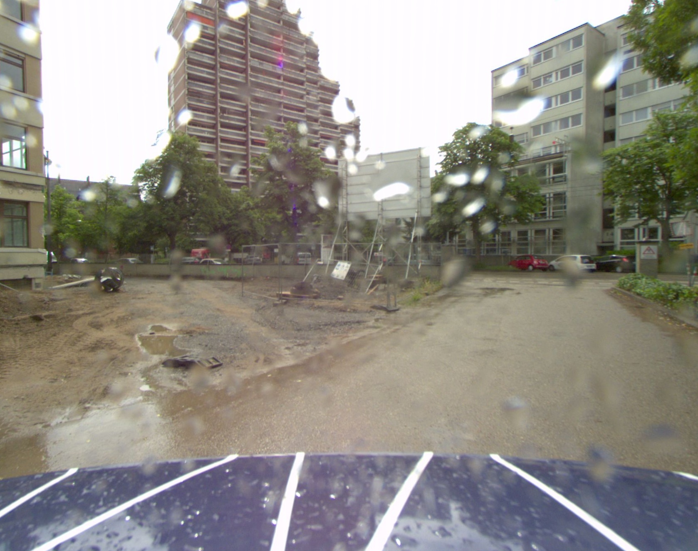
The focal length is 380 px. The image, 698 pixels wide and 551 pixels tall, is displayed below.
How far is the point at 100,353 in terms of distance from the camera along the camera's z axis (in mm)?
6408

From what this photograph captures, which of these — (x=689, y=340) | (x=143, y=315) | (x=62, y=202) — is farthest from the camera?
(x=62, y=202)

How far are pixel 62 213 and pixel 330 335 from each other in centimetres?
4674

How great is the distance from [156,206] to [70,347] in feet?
89.2

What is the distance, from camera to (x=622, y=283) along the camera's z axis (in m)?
15.5

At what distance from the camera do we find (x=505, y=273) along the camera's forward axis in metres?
30.0

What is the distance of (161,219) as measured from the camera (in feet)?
97.1

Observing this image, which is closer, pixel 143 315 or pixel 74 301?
pixel 143 315

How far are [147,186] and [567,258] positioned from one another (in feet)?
118

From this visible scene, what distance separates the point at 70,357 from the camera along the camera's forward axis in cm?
594

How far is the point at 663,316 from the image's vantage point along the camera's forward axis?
32.9ft

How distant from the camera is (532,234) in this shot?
44.5 meters

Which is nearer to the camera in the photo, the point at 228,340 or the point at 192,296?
the point at 228,340

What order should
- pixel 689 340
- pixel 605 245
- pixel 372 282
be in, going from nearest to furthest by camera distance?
pixel 689 340 → pixel 372 282 → pixel 605 245

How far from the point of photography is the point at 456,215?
36.0 m

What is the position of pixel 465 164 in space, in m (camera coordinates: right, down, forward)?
(10.64, -10.50, 37.01)

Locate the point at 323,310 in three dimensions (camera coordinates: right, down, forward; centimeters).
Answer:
(-84, 102, 1123)

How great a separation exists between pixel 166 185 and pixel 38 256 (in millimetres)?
16743

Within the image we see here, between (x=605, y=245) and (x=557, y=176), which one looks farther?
(x=605, y=245)

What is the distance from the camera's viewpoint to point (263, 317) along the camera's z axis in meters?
10.5

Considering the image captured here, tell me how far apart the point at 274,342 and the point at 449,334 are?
12.1 feet

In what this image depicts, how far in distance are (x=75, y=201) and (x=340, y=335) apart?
48.3 metres

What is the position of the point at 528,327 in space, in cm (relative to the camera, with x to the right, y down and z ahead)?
(384, 112, 893)
